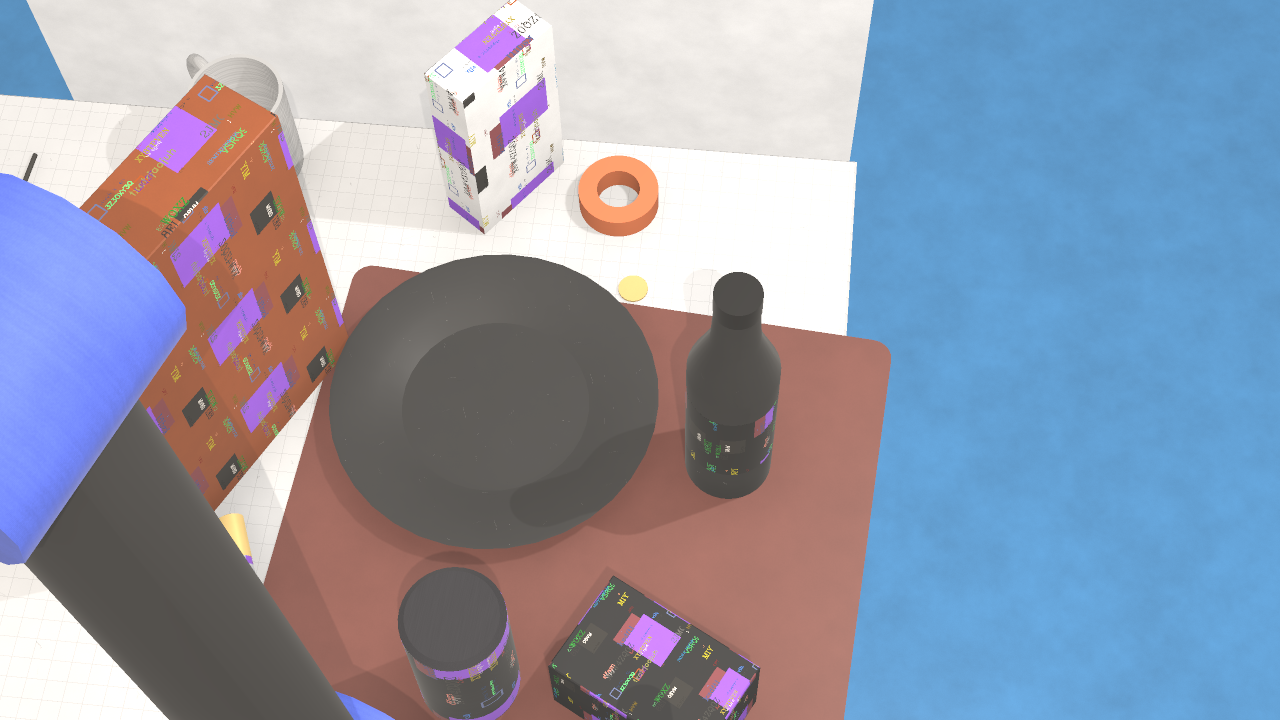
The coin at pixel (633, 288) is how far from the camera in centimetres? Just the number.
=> 137
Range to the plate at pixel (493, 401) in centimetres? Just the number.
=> 132
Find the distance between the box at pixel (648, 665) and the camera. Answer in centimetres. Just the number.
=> 116
